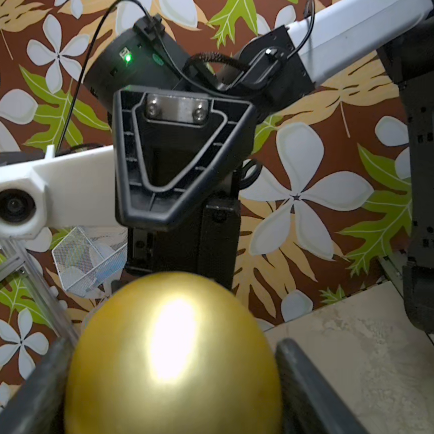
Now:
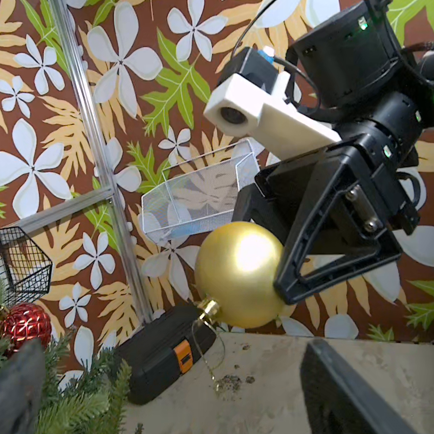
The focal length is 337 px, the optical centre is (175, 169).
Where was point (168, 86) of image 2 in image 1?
[49, 122]
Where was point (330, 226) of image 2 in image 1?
moved
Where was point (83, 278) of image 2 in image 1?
[9, 374]
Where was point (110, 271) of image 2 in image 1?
[43, 351]
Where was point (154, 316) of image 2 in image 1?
hidden
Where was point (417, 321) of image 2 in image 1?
[358, 268]
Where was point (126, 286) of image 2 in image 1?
hidden
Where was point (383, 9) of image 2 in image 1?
moved
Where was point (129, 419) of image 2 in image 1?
out of view
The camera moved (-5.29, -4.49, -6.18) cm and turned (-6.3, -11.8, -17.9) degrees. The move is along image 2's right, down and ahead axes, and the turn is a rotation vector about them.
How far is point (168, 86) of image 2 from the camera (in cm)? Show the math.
Match in image 1: (49, 122)
Lens distortion: small, but non-square pixels can throw off triangulation
Depth ≈ 84.0 cm
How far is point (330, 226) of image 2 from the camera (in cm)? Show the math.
Match in image 1: it moved, so can't triangulate
Depth ≈ 21.5 cm
